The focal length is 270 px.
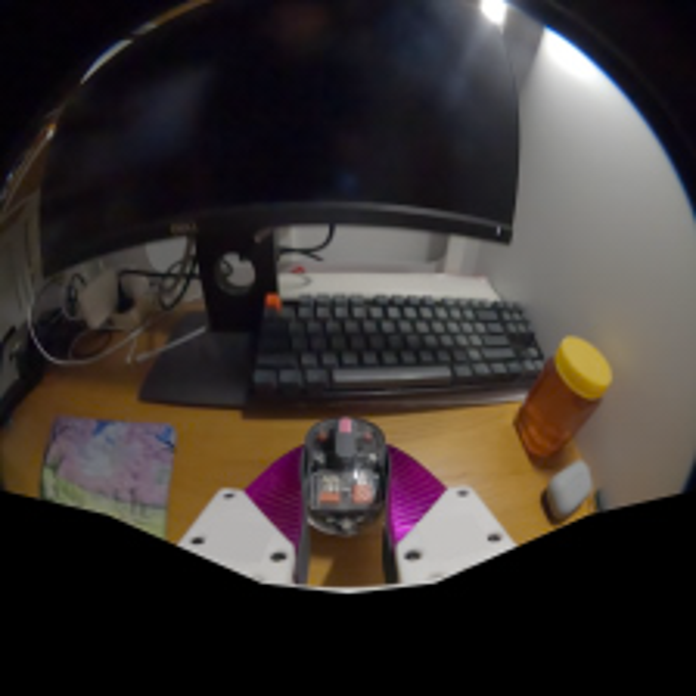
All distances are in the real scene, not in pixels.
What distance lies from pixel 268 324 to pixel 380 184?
17.9 centimetres

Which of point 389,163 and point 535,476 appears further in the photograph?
point 535,476

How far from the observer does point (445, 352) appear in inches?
10.99

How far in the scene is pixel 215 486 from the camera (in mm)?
199

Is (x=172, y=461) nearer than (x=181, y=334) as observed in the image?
Yes

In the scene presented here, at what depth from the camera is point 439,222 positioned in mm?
194

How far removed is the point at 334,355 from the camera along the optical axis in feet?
0.862

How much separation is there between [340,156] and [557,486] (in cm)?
33.9

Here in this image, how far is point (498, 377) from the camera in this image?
271 millimetres

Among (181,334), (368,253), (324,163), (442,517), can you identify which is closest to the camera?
(442,517)

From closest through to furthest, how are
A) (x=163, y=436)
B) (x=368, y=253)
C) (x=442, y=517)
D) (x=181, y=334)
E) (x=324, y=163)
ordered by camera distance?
1. (x=442, y=517)
2. (x=324, y=163)
3. (x=163, y=436)
4. (x=181, y=334)
5. (x=368, y=253)

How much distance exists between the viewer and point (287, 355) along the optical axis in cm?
25.9

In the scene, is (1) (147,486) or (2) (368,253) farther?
(2) (368,253)

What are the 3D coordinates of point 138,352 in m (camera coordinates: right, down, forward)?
(-0.325, 0.009, 0.326)

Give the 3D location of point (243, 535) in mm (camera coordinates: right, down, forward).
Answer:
(-35, 64, 70)

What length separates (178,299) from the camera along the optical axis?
32.9 centimetres

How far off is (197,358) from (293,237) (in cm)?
26.1

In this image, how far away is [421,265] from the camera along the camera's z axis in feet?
1.509

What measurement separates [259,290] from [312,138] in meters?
0.206

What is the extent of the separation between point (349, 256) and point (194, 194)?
36.0 cm

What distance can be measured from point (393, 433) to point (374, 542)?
11.3cm

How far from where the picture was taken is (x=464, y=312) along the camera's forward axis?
32.2 centimetres

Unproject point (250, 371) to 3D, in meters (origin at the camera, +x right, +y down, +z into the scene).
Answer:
(-0.113, 0.028, 0.299)
